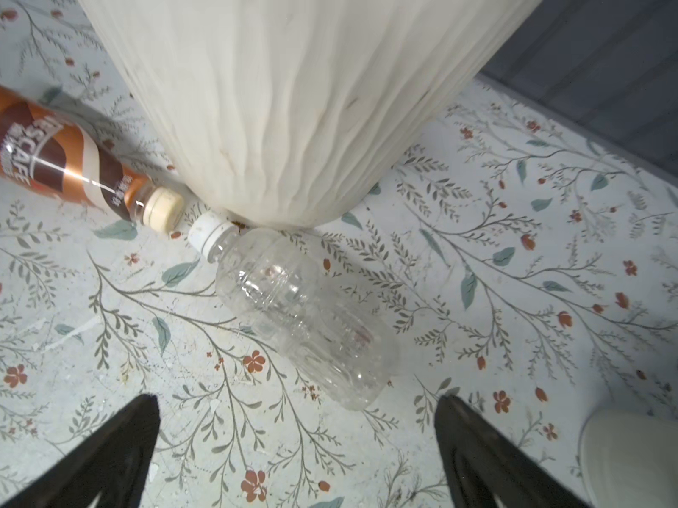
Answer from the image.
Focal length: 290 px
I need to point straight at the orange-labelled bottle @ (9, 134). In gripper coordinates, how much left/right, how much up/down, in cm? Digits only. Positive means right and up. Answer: [-19, 7]
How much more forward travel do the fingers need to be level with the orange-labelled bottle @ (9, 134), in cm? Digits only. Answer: 14
